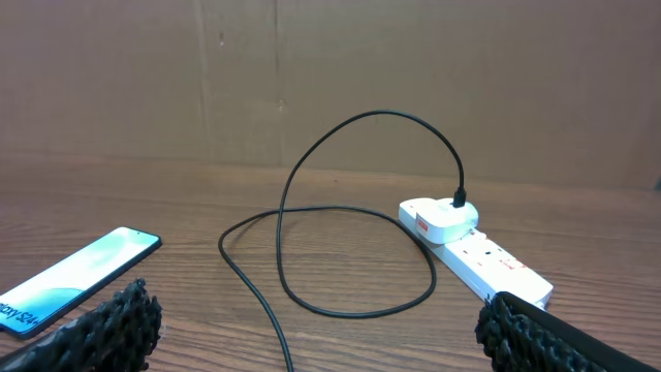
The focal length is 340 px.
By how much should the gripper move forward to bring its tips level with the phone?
0.170 meters.
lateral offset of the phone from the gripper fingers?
Left 0.283 meters.
